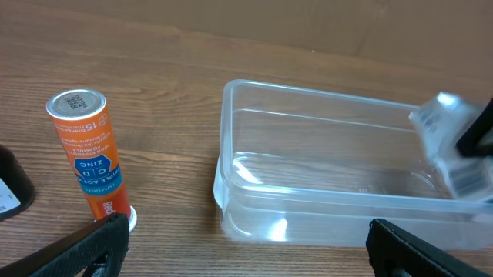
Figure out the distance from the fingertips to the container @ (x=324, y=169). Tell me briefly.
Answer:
Around 9.8 in, I'd say.
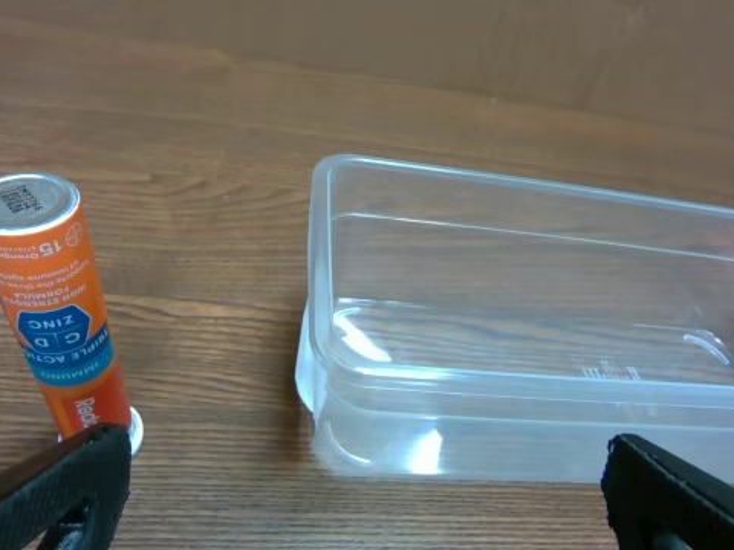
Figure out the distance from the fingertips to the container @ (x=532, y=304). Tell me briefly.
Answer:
Around 10.0 in, I'd say.
